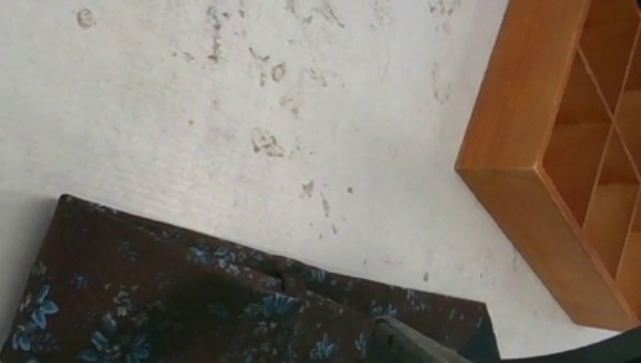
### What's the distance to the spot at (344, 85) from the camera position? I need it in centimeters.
About 34.1 centimeters from the camera.

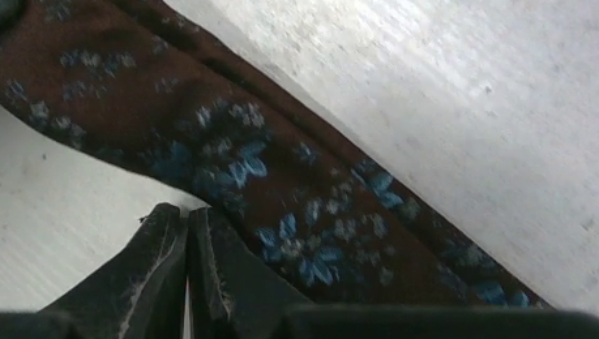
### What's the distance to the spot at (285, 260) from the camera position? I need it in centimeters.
About 13.6 centimeters from the camera.

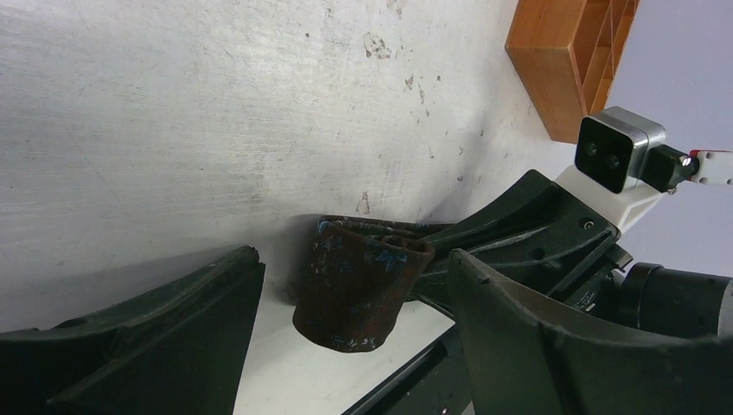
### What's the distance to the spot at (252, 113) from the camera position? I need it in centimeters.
About 13.6 centimeters from the camera.

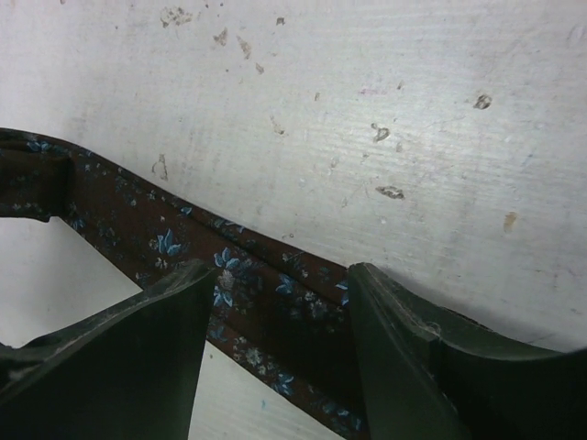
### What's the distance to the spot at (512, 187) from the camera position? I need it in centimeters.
About 13.6 centimeters from the camera.

